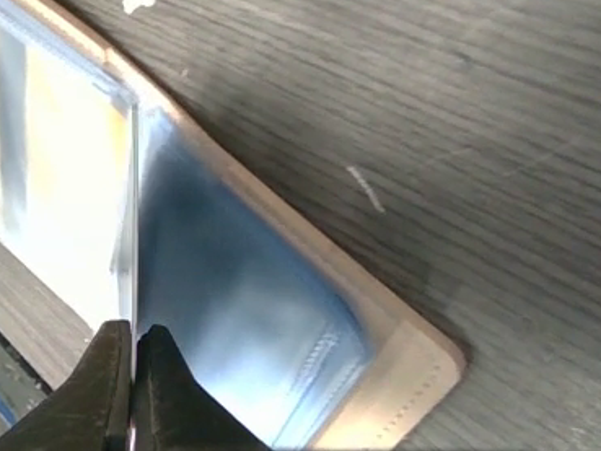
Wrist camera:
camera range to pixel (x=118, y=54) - 6.1 inches.
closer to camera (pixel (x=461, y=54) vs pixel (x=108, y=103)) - Pixel (x=461, y=54).
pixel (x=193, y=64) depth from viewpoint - 5.7 inches.
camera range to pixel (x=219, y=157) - 5.7 inches.
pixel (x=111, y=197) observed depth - 6.5 inches.
